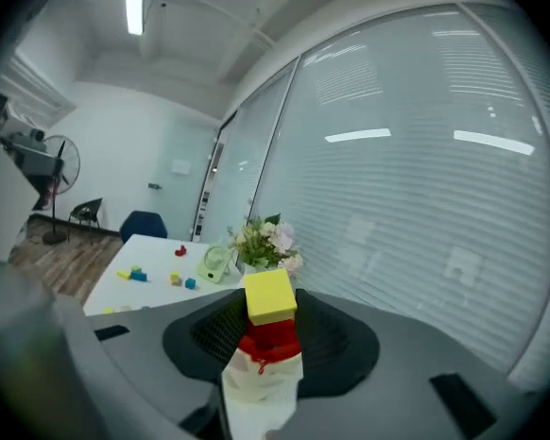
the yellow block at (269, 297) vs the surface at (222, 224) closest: The yellow block at (269, 297).
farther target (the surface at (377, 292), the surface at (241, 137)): The surface at (241, 137).
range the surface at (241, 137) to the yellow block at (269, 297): 141.0 centimetres.
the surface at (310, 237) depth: 47.2 centimetres.
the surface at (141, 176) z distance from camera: 173.3 centimetres.
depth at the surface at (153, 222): 113.5 centimetres.
